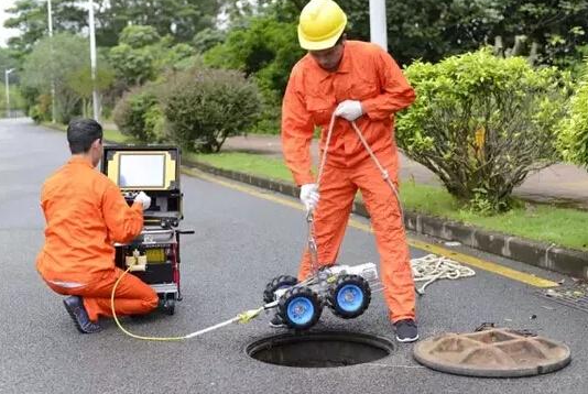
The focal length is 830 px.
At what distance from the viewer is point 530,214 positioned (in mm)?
7464

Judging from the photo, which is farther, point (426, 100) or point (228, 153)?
point (228, 153)

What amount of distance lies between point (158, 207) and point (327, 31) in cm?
189

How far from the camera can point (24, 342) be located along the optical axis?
15.5 ft

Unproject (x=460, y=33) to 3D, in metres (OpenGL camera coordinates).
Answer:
(4.20, 4.12, -20.86)

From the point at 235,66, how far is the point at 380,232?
77.4ft

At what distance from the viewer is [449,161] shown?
7.52 meters

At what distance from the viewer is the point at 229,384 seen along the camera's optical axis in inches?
153

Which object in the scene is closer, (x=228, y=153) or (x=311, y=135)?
(x=311, y=135)

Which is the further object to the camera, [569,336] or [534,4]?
[534,4]

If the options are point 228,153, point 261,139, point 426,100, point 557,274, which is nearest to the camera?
point 557,274

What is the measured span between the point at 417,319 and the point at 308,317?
79 cm

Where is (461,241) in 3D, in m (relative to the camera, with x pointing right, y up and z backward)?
(1.46, -0.39, -7.22)

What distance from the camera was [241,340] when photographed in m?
4.61

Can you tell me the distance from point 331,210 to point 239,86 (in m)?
12.2

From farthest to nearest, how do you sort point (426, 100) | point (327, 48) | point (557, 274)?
1. point (426, 100)
2. point (557, 274)
3. point (327, 48)

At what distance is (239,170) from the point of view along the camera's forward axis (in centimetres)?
1366

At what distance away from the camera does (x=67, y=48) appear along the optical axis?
45.3 meters

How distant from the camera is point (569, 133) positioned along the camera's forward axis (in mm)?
5475

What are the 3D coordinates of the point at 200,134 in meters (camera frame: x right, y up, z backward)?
(-1.92, 1.28, -17.03)

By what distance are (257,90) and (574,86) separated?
1084 centimetres

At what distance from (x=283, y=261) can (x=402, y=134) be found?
1623mm

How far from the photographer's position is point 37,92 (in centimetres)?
5901
